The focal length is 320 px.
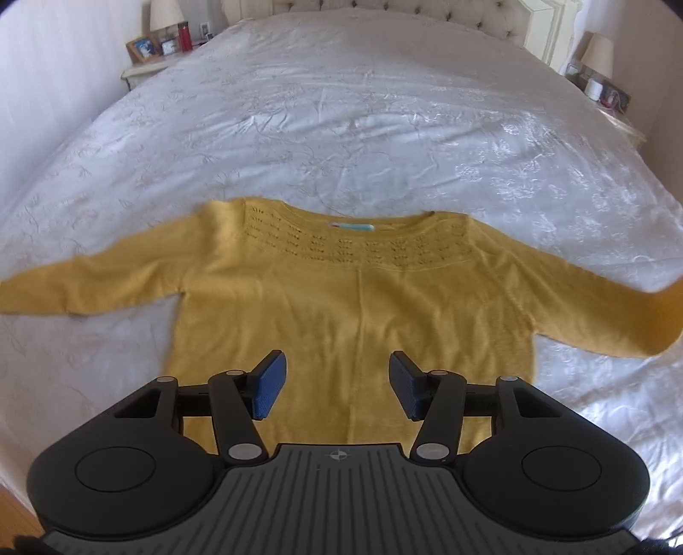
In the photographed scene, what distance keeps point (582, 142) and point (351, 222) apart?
796 millimetres

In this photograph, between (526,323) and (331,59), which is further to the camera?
(331,59)

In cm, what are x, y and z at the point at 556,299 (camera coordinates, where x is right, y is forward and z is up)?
(29.1, 35.2, -1.9)

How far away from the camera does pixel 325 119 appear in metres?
0.593

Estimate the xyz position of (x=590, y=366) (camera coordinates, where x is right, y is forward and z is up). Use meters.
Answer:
(0.320, 0.298, -0.103)

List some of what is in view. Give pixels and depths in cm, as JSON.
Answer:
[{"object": "yellow sweater", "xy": [354, 307], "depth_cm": 34.2}, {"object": "bed", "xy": [341, 128], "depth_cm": 56.9}]

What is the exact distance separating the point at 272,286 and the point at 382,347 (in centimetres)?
13.5

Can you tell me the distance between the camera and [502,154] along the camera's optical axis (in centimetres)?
55.4

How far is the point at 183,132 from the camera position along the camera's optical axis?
1.885 ft

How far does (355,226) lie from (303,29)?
117.1 centimetres

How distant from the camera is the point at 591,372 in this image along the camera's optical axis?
11.55 inches

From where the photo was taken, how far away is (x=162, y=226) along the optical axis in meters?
0.409

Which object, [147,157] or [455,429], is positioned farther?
[147,157]

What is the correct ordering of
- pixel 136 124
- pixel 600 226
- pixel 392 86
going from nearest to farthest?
pixel 600 226 → pixel 136 124 → pixel 392 86

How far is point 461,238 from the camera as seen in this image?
40.4 centimetres

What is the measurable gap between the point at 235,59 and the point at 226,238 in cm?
87.9

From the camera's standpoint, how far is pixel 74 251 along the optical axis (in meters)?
0.383

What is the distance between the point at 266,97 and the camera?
2.153 ft
